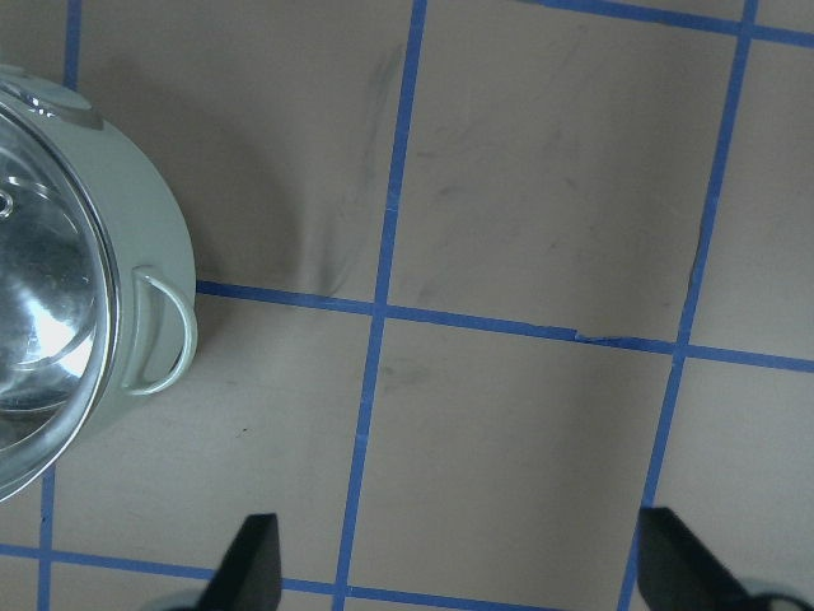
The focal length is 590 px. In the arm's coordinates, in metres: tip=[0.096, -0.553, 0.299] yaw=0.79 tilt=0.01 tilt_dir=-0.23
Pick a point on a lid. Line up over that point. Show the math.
Lid: pixel (55, 302)
Spot straight below the gripper: (425, 342)
Gap right in the image ≈ -0.259 m
Gap up in the image ≈ 0.041 m
Image right, in the arm's axes = (cos(yaw), sin(yaw)) = (cos(0.79), sin(0.79)) = (0.704, 0.710)
Image up, in the arm's axes = (-sin(yaw), cos(yaw)) = (-0.710, 0.704)
Move = gap right * image right + gap up * image up = -0.259 * (0.704, 0.710) + 0.041 * (-0.710, 0.704) = (-0.211, -0.155) m
New position = tip + move = (0.096, -0.553) + (-0.211, -0.155) = (-0.115, -0.708) m
Length of the move = sqrt((-0.211)^2 + (-0.155)^2) = 0.262 m
Lined up before the move (within 0.02 m)? 0.262 >= 0.02, so no
